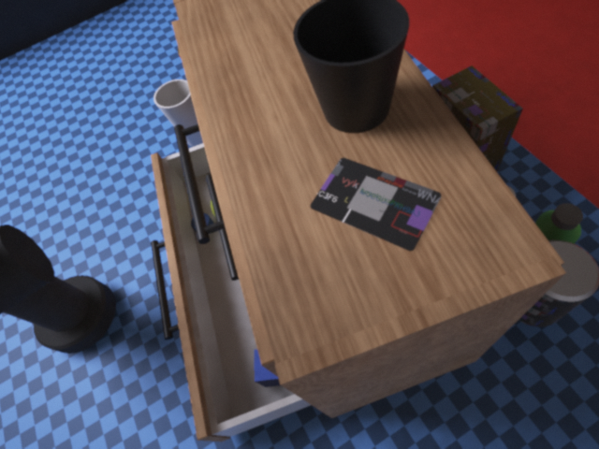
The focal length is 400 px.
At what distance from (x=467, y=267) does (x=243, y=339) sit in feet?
1.219

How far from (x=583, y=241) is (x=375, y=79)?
0.457m

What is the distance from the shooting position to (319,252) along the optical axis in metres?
0.293

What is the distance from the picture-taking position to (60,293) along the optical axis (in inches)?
21.90

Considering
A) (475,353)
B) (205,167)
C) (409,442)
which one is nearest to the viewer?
(475,353)

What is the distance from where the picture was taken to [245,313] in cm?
57.7

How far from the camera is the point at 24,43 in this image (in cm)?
104.1

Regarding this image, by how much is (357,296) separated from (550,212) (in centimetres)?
35.8

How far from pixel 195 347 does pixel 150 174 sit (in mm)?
390

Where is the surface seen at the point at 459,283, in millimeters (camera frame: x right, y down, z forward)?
(105, 39, 263)

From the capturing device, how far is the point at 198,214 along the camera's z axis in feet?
1.279

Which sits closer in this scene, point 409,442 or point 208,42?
point 208,42

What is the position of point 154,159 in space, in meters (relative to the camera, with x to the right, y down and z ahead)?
(-0.231, -0.104, 0.652)

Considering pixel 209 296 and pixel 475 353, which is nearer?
pixel 475 353

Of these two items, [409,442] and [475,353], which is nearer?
[475,353]

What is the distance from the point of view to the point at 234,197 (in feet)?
1.086

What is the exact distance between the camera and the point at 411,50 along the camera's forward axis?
2116 millimetres

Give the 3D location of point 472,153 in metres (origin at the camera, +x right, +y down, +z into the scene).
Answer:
(0.135, -0.055, 0.311)

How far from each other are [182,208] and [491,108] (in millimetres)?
472

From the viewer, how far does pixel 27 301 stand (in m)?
0.513

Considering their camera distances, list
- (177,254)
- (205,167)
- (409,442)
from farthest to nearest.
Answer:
(205,167) → (177,254) → (409,442)

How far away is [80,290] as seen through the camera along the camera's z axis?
0.610m

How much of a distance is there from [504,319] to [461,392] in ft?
0.714
